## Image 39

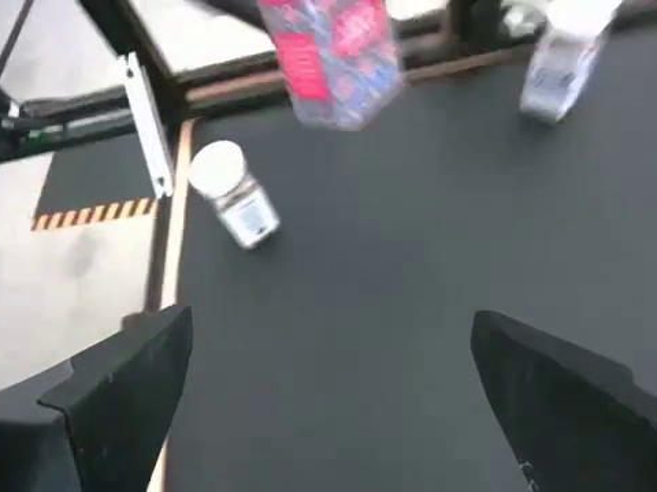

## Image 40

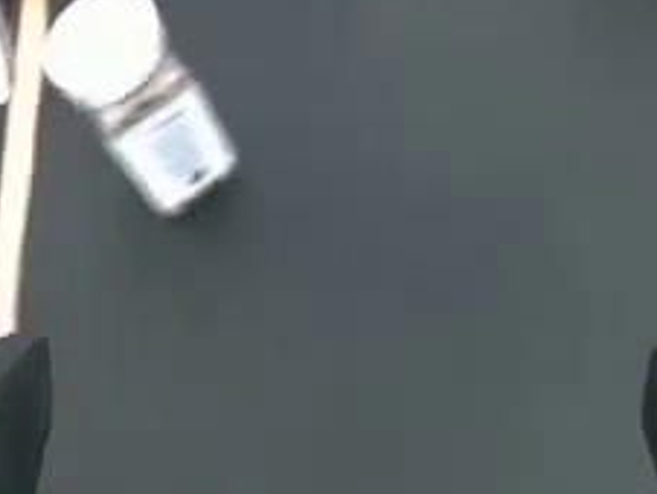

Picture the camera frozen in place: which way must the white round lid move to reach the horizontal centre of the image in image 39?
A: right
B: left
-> A
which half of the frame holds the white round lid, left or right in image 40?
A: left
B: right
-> A
